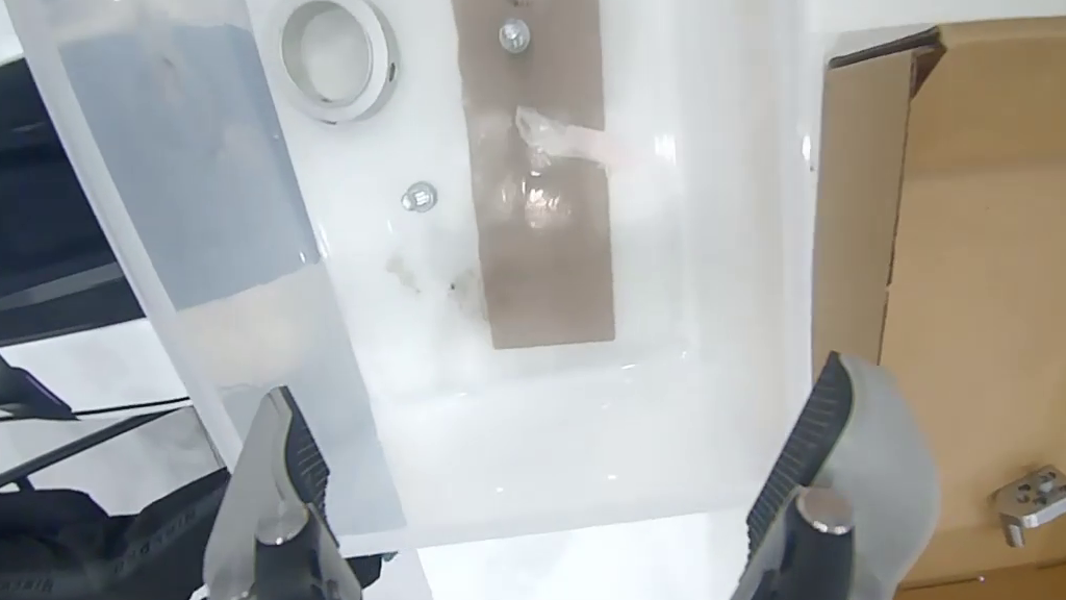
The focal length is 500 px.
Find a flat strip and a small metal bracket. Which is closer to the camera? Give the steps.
Flat strip: at (540, 250), depth ≈ 23.4 cm
Small metal bracket: at (1037, 501), depth ≈ 26.8 cm
Depths: 23.4 < 26.8
Closer to the camera: flat strip
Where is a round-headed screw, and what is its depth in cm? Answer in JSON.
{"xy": [515, 34], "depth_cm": 19.5}
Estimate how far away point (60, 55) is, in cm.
11.9
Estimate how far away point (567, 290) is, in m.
0.242
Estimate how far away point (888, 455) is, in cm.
8.4
